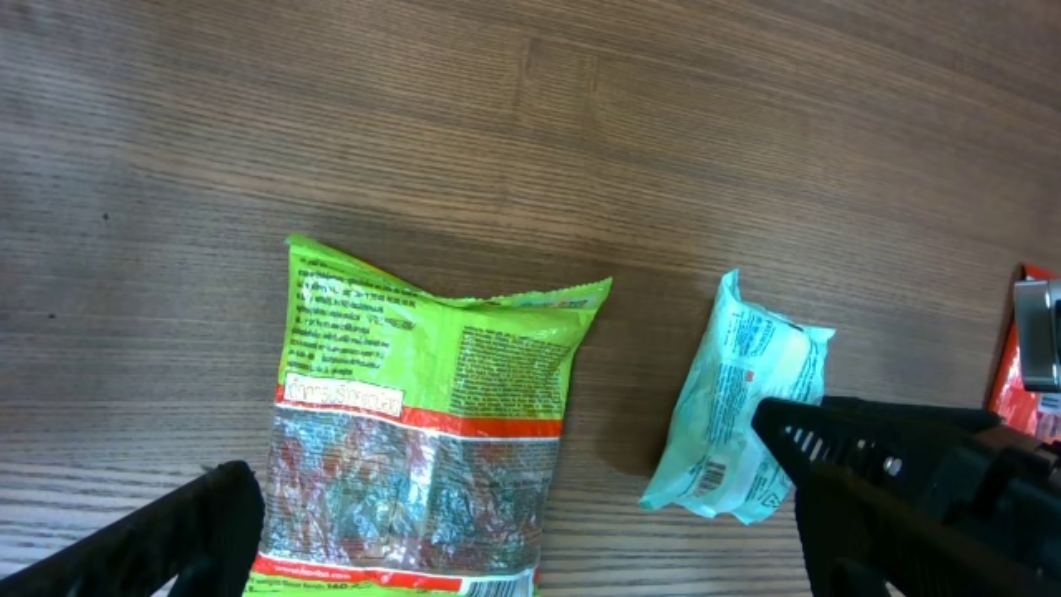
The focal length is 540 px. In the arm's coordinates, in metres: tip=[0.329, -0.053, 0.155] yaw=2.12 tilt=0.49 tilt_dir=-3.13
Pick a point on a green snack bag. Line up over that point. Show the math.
Green snack bag: at (421, 383)
Going straight down, the gripper lands at: (443, 367)
Offset right in the image ≈ -0.009 m
Offset up in the image ≈ -0.007 m
Image right, in the arm's axes = (cos(yaw), sin(yaw)) = (cos(2.12), sin(2.12)) = (-0.522, 0.853)
Image up, in the arm's axes = (-sin(yaw), cos(yaw)) = (-0.853, -0.522)
Move = offset right · image right + offset up · image up = -0.009 · (-0.522, 0.853) + (-0.007) · (-0.853, -0.522) = (0.011, -0.004) m
Goal = tip + move = (0.329, -0.053) + (0.011, -0.004) = (0.340, -0.057) m
Length of the move = √(0.011² + (-0.004)²) = 0.012 m
Lined up before the move (within 0.02 m)? 0.012 < 0.02, so yes
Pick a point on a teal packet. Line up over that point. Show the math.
Teal packet: at (720, 475)
Going straight down, the gripper lands at: (443, 367)
Offset right in the image ≈ 0.130 m
Offset up in the image ≈ -0.054 m
Image right, in the arm's axes = (cos(yaw), sin(yaw)) = (cos(2.12), sin(2.12)) = (-0.522, 0.853)
Image up, in the arm's axes = (-sin(yaw), cos(yaw)) = (-0.853, -0.522)
Move = offset right · image right + offset up · image up = 0.130 · (-0.522, 0.853) + (-0.054) · (-0.853, -0.522) = (-0.022, 0.139) m
Goal = tip + move = (0.329, -0.053) + (-0.022, 0.139) = (0.307, 0.086) m
Length of the move = √((-0.022)² + 0.139²) = 0.141 m
Lined up before the move (within 0.02 m)? 0.141 ≥ 0.02, so no
